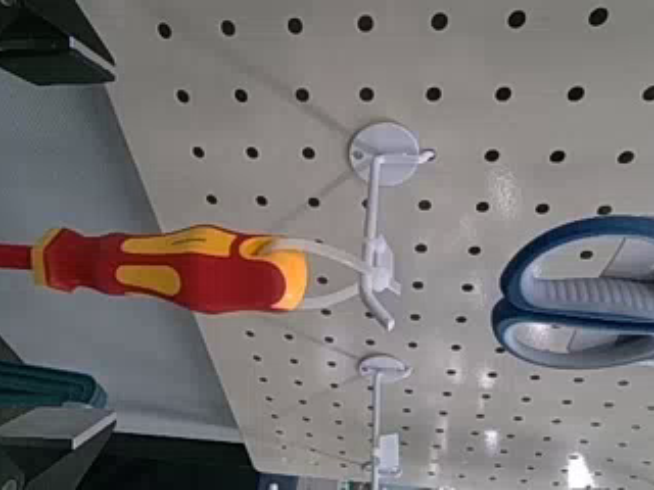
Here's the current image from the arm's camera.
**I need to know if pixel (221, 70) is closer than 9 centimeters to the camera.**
no

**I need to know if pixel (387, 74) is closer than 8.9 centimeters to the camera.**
no

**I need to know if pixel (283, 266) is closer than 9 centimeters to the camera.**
no

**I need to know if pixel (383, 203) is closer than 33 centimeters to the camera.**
yes

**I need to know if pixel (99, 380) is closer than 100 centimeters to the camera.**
yes

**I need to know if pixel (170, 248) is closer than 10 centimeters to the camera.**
no

